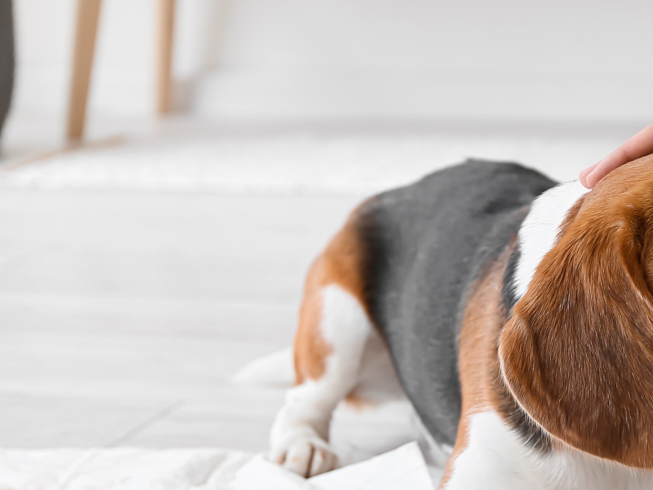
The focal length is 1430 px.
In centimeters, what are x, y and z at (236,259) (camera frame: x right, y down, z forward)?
(-20, 3, 318)

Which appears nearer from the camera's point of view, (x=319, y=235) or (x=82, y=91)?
(x=319, y=235)

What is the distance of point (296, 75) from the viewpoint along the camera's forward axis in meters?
5.69

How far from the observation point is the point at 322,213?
12.0 ft

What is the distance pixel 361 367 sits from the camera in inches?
78.0

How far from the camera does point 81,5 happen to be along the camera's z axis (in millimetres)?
4873

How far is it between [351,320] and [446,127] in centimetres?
324

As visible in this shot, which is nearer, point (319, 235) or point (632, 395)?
point (632, 395)

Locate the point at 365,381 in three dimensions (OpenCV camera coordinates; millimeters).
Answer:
(56, 193, 2017)

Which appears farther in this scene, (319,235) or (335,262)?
(319,235)

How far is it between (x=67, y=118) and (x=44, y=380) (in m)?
2.83

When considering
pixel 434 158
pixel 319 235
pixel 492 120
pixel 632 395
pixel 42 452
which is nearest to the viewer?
pixel 632 395

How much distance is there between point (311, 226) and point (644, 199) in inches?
86.1

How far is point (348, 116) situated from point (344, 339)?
12.0 ft

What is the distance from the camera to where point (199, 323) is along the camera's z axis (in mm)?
2638

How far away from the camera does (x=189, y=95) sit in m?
5.77

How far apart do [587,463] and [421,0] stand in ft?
14.0

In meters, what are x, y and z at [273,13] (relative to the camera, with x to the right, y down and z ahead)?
(-0.21, -0.92, 5.70)

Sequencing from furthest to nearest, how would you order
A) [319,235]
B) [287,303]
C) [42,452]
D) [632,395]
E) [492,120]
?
1. [492,120]
2. [319,235]
3. [287,303]
4. [42,452]
5. [632,395]

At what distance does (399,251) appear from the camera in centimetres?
190

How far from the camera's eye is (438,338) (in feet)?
5.58

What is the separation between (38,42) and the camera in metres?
6.03

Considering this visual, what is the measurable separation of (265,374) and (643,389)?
997mm
